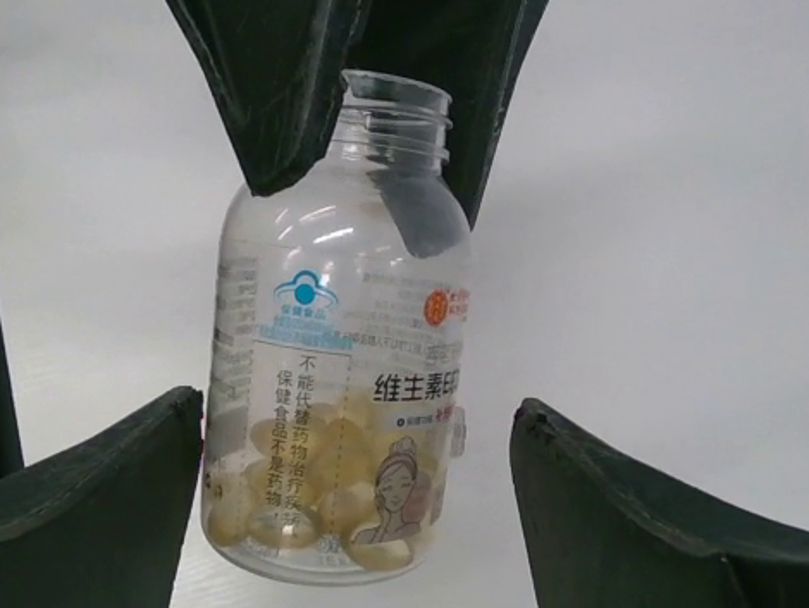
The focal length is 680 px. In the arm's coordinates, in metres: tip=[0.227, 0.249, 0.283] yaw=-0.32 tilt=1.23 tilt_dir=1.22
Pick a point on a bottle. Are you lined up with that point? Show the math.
Bottle: at (341, 267)
Where the gripper would land, going straight down: (353, 409)
Gap right in the image: about -0.006 m
Gap up in the image: about 0.014 m
Image right, in the arm's axes = (cos(yaw), sin(yaw)) = (cos(-0.32), sin(-0.32)) = (0.949, -0.315)
Image up, in the arm's axes = (-sin(yaw), cos(yaw)) = (0.315, 0.949)
Move = gap right * image right + gap up * image up = -0.006 * (0.949, -0.315) + 0.014 * (0.315, 0.949) = (-0.001, 0.015) m
Target = tip + move = (0.227, 0.249) + (-0.001, 0.015) = (0.226, 0.264) m
Length of the move = sqrt((-0.001)^2 + 0.015^2) = 0.015 m
Lined up (within 0.02 m)? 0.015 < 0.02, so yes
